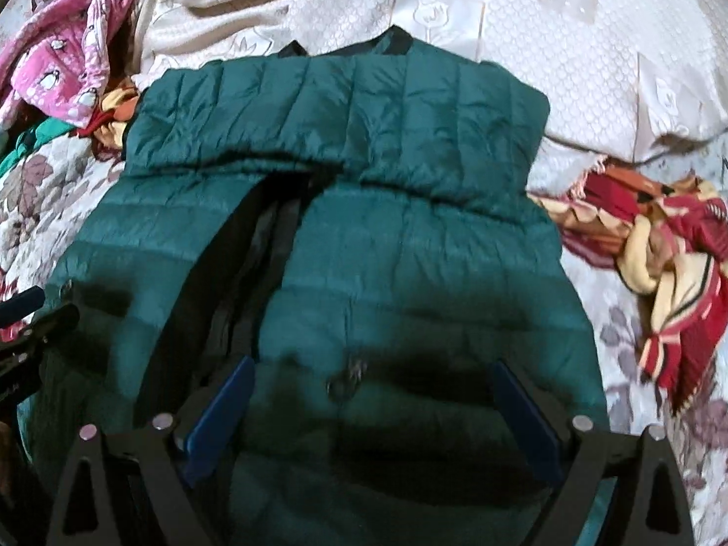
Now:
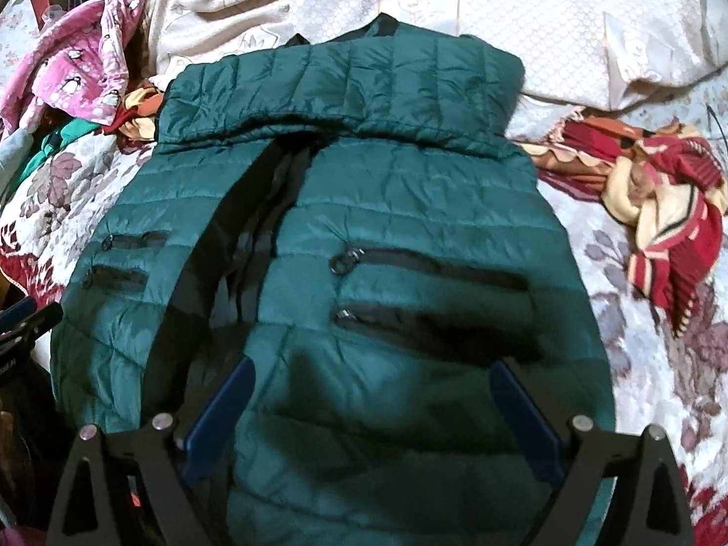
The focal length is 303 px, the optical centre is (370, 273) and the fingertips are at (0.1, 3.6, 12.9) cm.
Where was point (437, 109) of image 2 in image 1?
[457, 159]
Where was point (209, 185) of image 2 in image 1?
[176, 237]
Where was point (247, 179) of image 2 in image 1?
[221, 240]
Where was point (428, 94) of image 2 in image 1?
[446, 135]
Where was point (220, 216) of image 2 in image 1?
[190, 291]
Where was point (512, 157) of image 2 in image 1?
[536, 223]
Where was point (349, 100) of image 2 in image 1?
[352, 137]
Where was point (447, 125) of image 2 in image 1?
[469, 181]
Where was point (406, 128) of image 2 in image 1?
[420, 182]
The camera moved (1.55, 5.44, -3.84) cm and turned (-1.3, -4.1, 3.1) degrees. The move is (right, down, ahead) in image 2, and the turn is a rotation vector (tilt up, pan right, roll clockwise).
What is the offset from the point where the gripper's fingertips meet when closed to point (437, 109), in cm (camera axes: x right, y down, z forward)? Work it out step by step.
In image 1: (457, 159)
Lens distortion: too large to triangulate
Depth ≈ 25.1 cm
Right of the camera ≈ 6.3 cm
Down from the camera ≈ -15.5 cm
From the fingertips = (right, down, depth) - fingertips = (6.3, -15.5, 25.1) - (0.1, 3.6, 12.9) = (6.2, -19.1, 12.2) cm
Between the fingers? no
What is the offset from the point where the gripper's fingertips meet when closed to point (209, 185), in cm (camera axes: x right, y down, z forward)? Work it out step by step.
In image 1: (176, 237)
Lens distortion: too large to triangulate
Depth ≈ 22.9 cm
Right of the camera ≈ -14.1 cm
Down from the camera ≈ -7.7 cm
From the fingertips = (right, down, depth) - fingertips = (-14.1, -7.7, 22.9) - (0.1, 3.6, 12.9) = (-14.2, -11.3, 10.0) cm
Between the fingers? no
